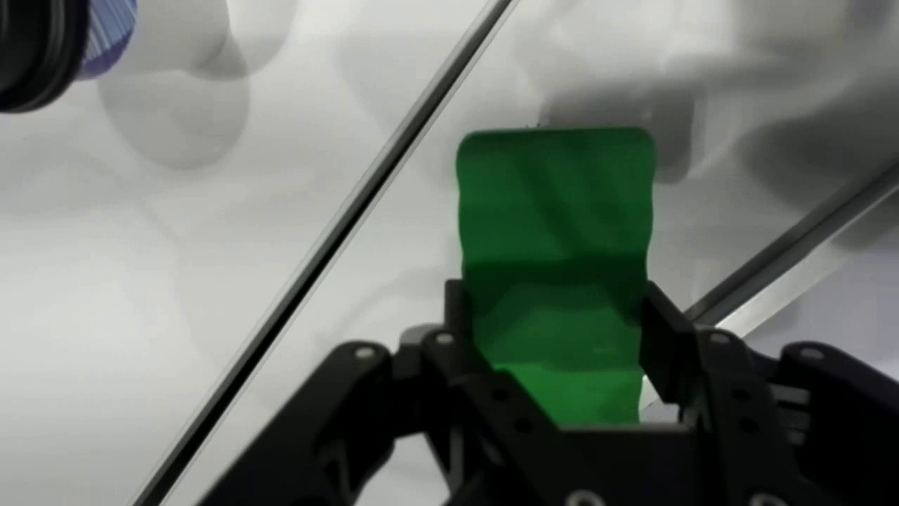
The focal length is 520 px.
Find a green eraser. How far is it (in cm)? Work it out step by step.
Location: (555, 211)
Edges: (464, 279), (647, 276)
Size in pixels = sqrt((647 - 464)^2 + (279 - 276)^2) = 183 px
True size: about 5.6 cm
Depth = focal length * true size / size in pixels = 520 * 5.6 / 183 = 15.9 cm
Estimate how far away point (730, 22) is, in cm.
19.9
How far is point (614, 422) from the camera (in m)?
0.170
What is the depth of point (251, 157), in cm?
26.4
